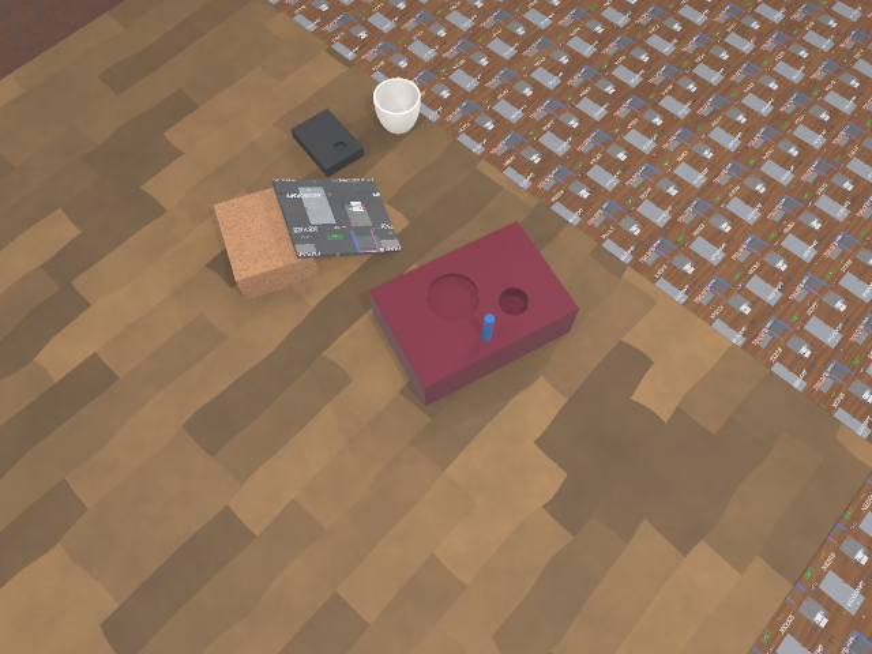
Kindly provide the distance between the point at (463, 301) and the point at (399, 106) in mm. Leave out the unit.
308

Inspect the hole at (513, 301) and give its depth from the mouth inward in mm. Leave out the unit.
17

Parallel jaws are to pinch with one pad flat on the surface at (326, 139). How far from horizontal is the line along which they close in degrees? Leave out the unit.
89

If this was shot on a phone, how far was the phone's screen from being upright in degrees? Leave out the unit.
65

